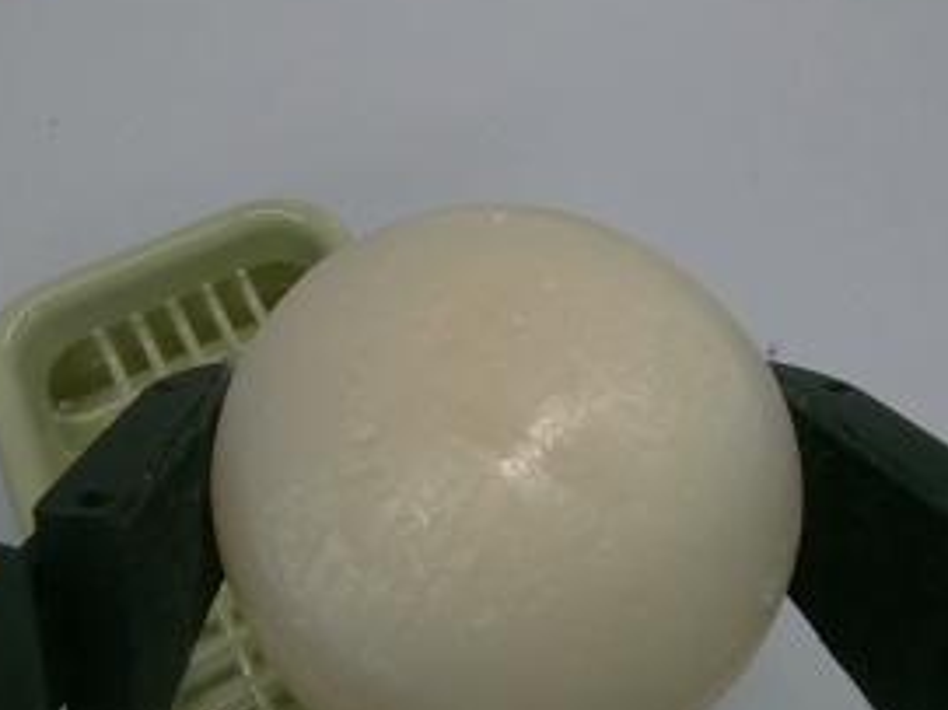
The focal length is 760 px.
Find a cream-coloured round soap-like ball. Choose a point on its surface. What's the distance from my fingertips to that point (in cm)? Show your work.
Where the fingertips would meet: pixel (474, 418), depth ≈ 11.4 cm
Cream-coloured round soap-like ball: pixel (508, 466), depth ≈ 7.0 cm
Ahead = object depth - fingertip depth = 7.0 - 11.4 = -4.4 cm
Right of the fingertips ≈ 0.0 cm
Down from the fingertips ≈ 0.2 cm
Total distance = √(ahead² + right² + down²) = √((-4.4)² + 0.0² + 0.2²) = 4.4 cm
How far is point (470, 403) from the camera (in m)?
0.073
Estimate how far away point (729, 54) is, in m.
0.256
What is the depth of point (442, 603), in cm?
6.7
